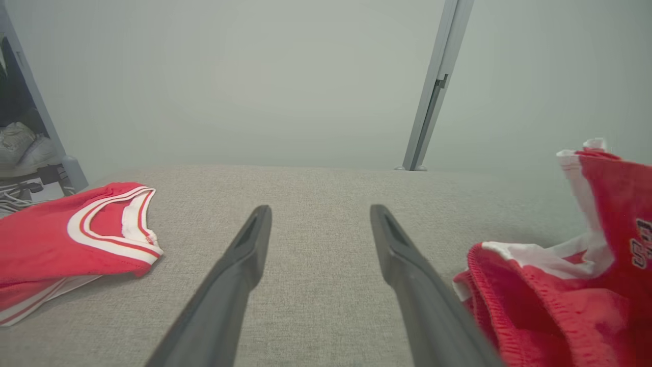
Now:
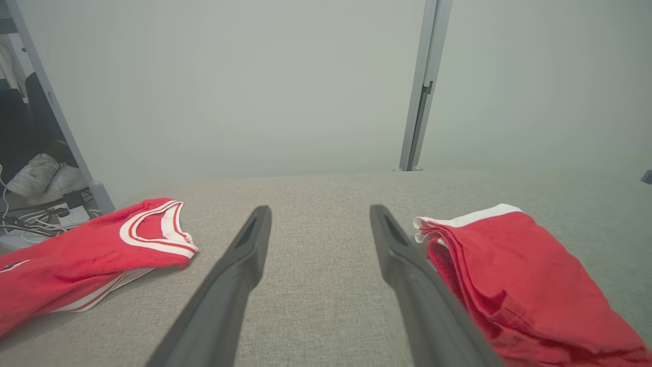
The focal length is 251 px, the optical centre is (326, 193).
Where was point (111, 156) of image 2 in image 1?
[86, 130]
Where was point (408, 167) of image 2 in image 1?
[412, 166]
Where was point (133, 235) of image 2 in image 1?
[85, 229]
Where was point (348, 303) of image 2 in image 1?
[350, 340]
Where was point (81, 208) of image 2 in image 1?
[56, 184]
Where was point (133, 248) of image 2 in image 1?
[78, 248]
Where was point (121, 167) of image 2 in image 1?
[98, 143]
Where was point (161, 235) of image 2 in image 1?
[119, 231]
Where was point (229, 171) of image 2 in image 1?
[218, 155]
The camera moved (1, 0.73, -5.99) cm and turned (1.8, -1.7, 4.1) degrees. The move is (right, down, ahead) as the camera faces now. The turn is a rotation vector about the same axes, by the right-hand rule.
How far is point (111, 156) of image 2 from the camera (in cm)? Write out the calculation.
Same point in image 1: (86, 130)
Lens distortion: too large to triangulate
Depth ≈ 72.6 cm
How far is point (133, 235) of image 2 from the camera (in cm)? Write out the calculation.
Same point in image 1: (85, 229)
Lens distortion: too large to triangulate
Depth ≈ 30.3 cm
